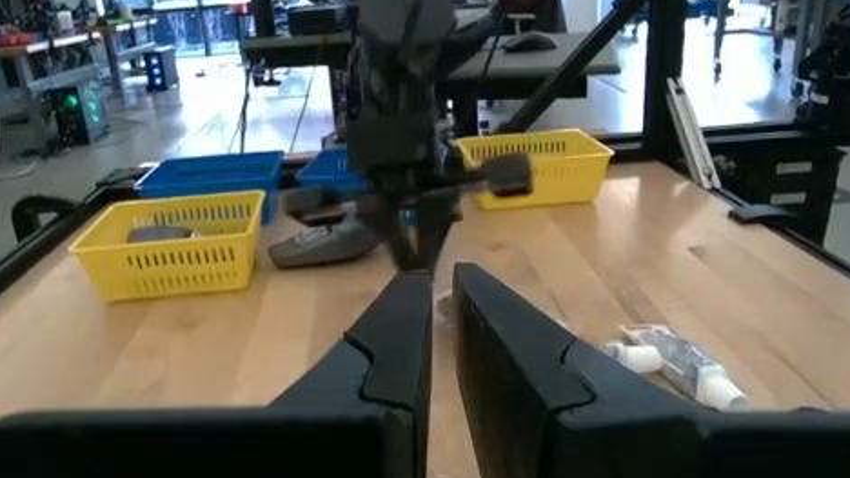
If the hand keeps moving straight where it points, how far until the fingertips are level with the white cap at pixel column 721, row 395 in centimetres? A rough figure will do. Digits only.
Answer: 16
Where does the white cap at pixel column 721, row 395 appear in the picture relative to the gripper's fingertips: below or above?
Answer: Below.
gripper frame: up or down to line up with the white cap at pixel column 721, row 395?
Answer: down
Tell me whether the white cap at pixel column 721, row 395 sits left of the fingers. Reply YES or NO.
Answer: NO.
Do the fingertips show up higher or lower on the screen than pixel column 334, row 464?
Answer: Higher.
